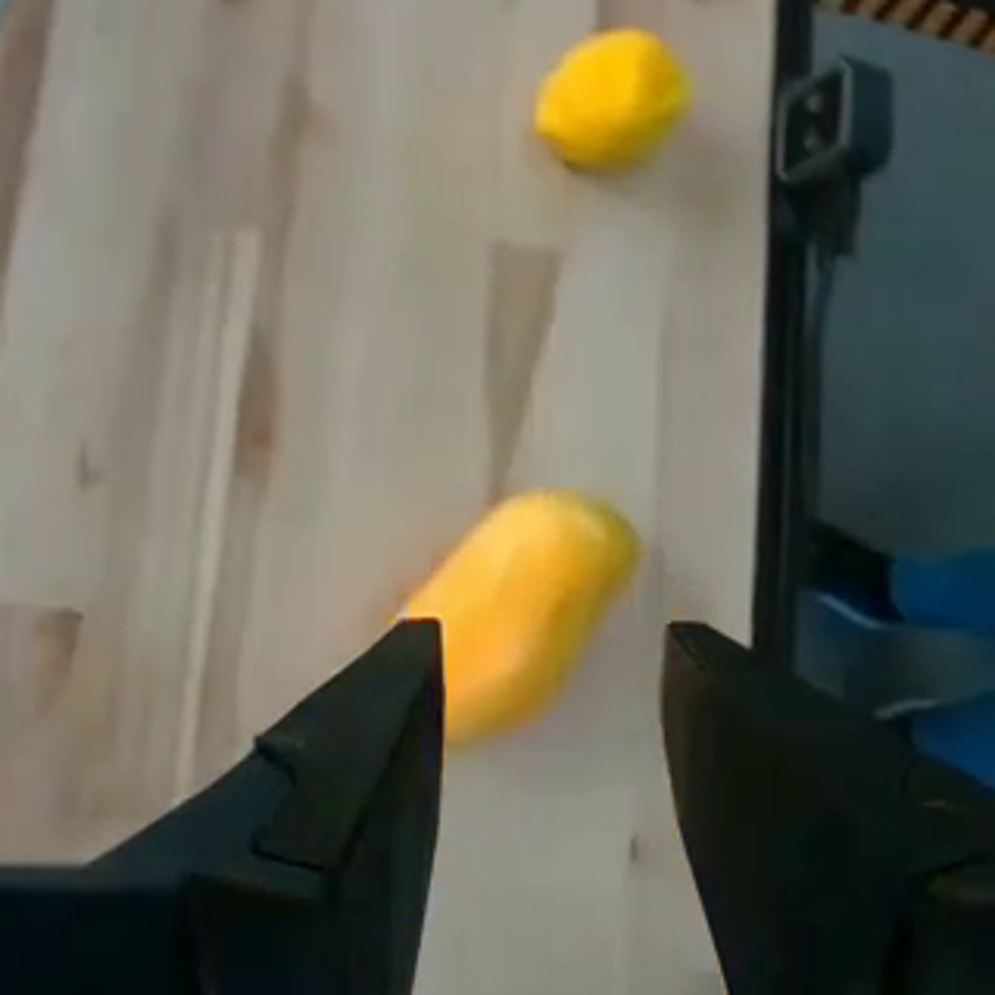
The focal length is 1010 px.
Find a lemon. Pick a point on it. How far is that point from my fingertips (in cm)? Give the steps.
Where the fingertips would meet: at (572, 672), depth ≈ 11.0 cm
Lemon: at (612, 98), depth ≈ 40.1 cm
Ahead = object depth − fingertip depth = 40.1 − 11.0 = 29.1 cm
Right of the fingertips ≈ 4.3 cm
Down from the fingertips ≈ -17.8 cm
Straight-line distance = √(ahead² + right² + down²) = √(29.1² + 4.3² + (-17.8)²) = 34.4 cm
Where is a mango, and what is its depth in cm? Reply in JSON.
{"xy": [509, 603], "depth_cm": 34.5}
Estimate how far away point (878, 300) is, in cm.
151.8
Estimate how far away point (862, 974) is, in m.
0.065
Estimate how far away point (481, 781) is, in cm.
38.8
